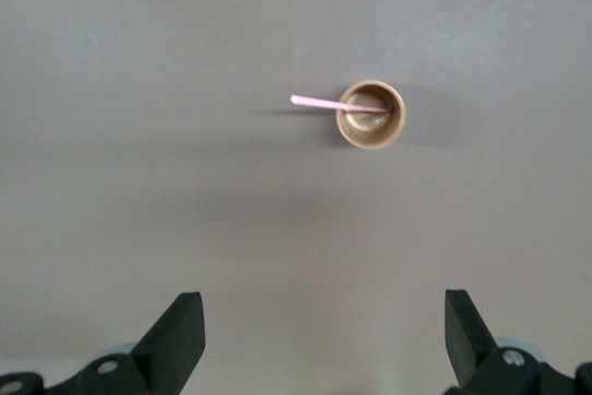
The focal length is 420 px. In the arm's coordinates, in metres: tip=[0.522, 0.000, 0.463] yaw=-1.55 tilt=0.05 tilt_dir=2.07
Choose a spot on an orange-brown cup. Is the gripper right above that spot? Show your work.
Orange-brown cup: at (367, 132)
Where the gripper would land: (356, 141)
Error right in the picture ≈ 0.017 m
Error up in the picture ≈ 0.017 m
Picture right, in the arm's axes = (cos(yaw), sin(yaw)) = (cos(-1.55), sin(-1.55)) = (0.021, -1.000)
Picture up, in the arm's axes = (-sin(yaw), cos(yaw)) = (1.000, 0.021)
Move = error right * picture right + error up * picture up = 0.017 * (0.021, -1.000) + 0.017 * (1.000, 0.021) = (0.017, -0.017) m
New position = tip + move = (0.522, 0.000) + (0.017, -0.017) = (0.539, -0.017) m
Distance to move = sqrt(0.017^2 + (-0.017)^2) = 0.024 m
Lined up (within 0.02 m)? 0.024 >= 0.02, so no
